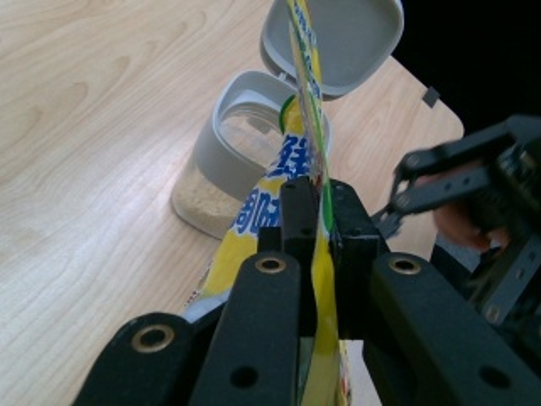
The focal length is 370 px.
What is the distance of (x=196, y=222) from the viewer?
271 millimetres

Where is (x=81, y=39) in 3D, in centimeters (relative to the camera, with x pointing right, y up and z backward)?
(-15.9, 13.8, -31.1)

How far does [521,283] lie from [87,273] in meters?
0.243

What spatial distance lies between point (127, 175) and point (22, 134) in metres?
0.073

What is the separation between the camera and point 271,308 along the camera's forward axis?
6.2 centimetres

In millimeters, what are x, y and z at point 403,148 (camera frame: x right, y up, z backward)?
(164, 68, -449)

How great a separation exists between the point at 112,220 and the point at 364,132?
0.293 meters

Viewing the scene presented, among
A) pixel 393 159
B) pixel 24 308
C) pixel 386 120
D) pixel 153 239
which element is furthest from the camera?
pixel 386 120

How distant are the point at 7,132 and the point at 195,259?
0.506 ft

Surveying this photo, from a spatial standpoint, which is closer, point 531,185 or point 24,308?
point 531,185

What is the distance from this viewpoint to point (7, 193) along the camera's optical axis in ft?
0.771

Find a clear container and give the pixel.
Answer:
(245, 166)

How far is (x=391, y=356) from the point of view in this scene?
0.070m

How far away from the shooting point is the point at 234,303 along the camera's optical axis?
2.49 inches

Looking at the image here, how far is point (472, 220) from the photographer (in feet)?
0.717

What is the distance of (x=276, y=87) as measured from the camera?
0.800 feet

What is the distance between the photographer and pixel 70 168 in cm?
26.0

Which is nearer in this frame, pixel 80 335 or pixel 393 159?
pixel 80 335
